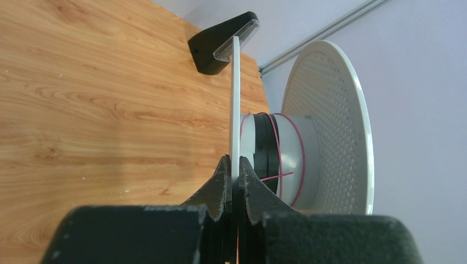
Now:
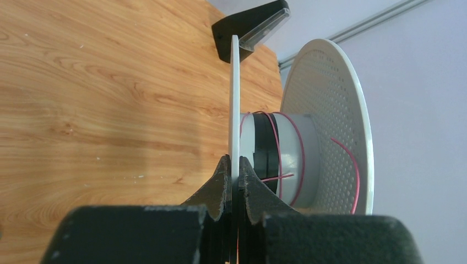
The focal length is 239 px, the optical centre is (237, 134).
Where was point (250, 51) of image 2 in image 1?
[227, 62]
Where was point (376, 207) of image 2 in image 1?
hidden
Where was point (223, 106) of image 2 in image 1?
[204, 116]
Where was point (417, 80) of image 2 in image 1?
[389, 74]
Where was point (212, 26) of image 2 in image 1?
[189, 41]
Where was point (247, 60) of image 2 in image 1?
[226, 70]
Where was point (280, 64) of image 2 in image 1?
[261, 70]
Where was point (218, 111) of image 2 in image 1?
[200, 122]
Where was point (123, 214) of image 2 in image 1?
on the gripper
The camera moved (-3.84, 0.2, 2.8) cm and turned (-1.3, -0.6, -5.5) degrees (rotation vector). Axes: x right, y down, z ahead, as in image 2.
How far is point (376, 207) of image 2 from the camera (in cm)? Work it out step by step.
Same point in image 1: hidden, so can't triangulate
Depth ~ 73.7 cm
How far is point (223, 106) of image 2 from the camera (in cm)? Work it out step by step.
Same point in image 1: (204, 116)
Lens distortion: small
Without the rotation = (204, 116) rotated by (1.3, 0.6, 5.5) degrees = (209, 108)
Parallax in x = 209 - 223 = -14 px
Pixels from centre = 209 - 237 = -28 px
Depth = (focal length * move right - pixels from centre * move ahead) / parallax = (239 * (-3.84) - (-28) * 2.8) / (-14) = (-917.76 - (-78.4)) / (-14) = -839.36 / (-14) = 60.0 cm
